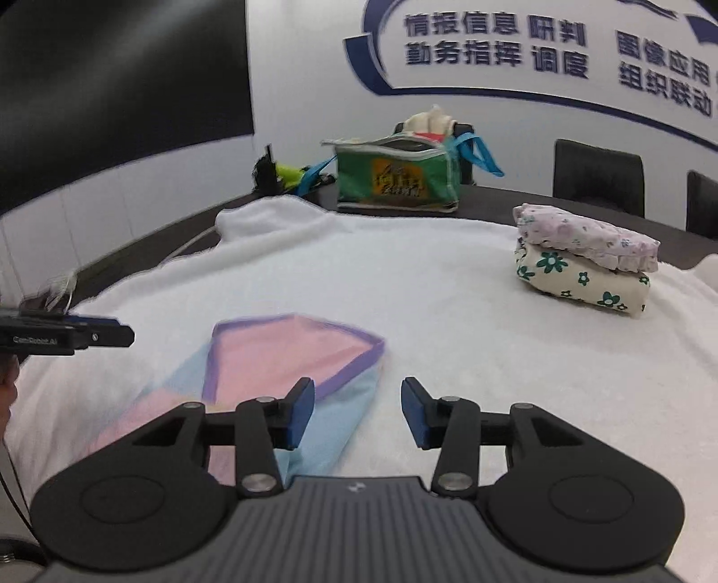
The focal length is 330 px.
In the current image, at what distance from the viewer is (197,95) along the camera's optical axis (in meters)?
1.83

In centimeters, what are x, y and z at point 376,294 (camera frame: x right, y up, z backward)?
(2.0, 1.1, -37.8)

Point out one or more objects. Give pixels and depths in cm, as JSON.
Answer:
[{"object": "counter", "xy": [494, 197], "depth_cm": 78.8}, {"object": "green bag", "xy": [400, 180], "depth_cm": 67.2}, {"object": "white towel", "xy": [426, 288], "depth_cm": 38.4}]

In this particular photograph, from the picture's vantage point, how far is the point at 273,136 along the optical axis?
2542 millimetres

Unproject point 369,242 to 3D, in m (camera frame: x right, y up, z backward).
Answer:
(0.017, 0.096, -0.519)

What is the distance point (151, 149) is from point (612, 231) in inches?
90.72

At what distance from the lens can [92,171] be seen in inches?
53.36

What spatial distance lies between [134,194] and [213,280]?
181.2 cm

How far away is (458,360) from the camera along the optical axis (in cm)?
27.4

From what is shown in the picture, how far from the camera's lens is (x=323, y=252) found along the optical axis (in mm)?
496

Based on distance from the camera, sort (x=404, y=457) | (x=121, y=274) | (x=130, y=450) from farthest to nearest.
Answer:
(x=121, y=274)
(x=404, y=457)
(x=130, y=450)

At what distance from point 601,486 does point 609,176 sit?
1671 mm

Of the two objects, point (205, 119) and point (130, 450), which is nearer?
point (130, 450)

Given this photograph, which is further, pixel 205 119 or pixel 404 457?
pixel 205 119

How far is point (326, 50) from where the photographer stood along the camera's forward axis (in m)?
2.31

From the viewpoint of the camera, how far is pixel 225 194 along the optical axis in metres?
2.32

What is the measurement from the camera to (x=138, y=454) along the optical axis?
2.07 inches

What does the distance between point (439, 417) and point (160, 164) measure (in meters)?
2.32
